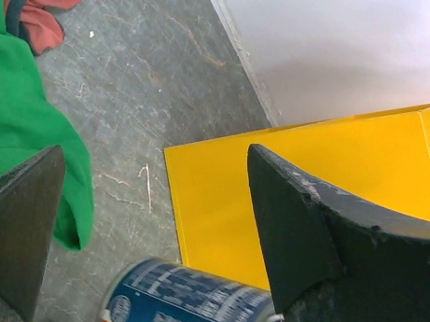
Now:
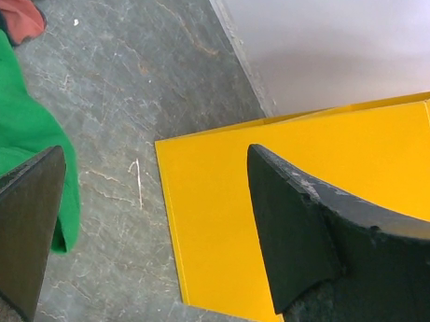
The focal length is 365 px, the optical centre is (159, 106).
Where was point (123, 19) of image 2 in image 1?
[135, 31]
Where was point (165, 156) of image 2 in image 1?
[173, 162]
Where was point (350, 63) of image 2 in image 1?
[353, 76]
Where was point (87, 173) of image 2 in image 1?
[100, 176]
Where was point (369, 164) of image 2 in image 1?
[368, 170]
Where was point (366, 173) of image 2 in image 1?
[365, 178]
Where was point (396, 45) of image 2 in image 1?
[398, 58]
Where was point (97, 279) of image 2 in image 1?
[108, 278]
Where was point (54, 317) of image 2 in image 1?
[67, 312]
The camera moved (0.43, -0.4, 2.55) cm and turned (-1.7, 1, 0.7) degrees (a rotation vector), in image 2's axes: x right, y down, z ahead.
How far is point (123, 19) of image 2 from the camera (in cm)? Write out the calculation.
Same point in image 1: (135, 31)
Lens distortion: small
With the camera's turn undone = (135, 31) rotated by (1.7, -1, -0.7) degrees = (127, 20)
Parallax in x = 127 − 123 = 4 px, too small to triangulate
Estimated depth ≈ 54.1 cm
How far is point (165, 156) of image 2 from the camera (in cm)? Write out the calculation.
Same point in image 1: (173, 162)
Lens distortion: small
With the camera's turn undone = (173, 162) rotated by (1.7, -1, -0.7) degrees = (167, 151)
Parallax in y = 151 − 156 = -5 px, too small to triangulate
Estimated depth ≈ 53.0 cm
